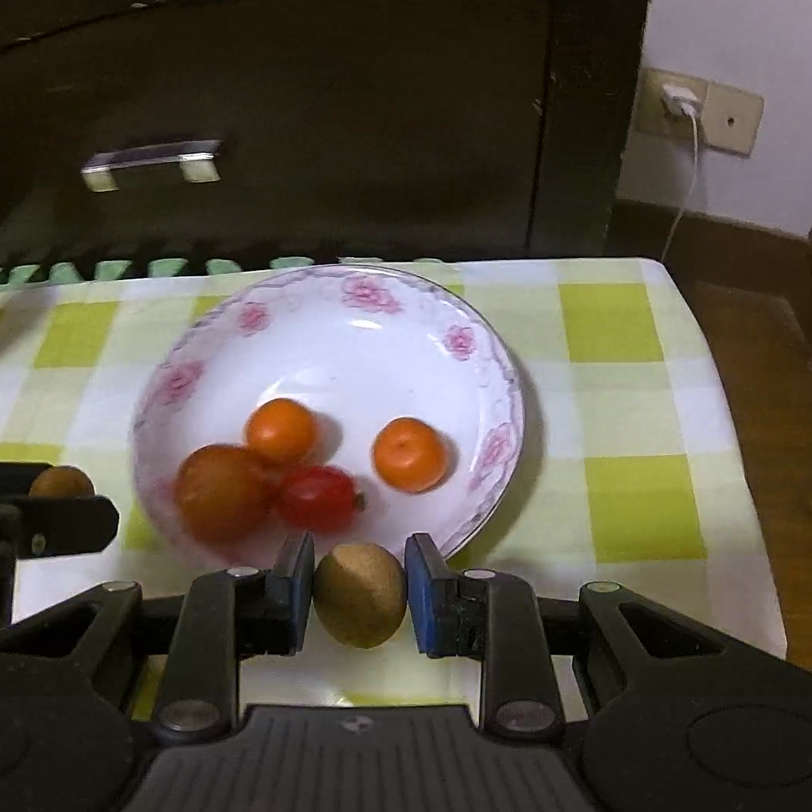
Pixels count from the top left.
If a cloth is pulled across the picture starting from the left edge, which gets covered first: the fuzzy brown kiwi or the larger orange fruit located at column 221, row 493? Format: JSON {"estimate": "the larger orange fruit"}
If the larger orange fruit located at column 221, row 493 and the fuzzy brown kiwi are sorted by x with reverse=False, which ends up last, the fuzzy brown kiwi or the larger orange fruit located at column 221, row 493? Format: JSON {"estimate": "the fuzzy brown kiwi"}
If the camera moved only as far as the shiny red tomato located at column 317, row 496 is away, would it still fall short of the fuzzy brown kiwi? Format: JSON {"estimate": "no"}
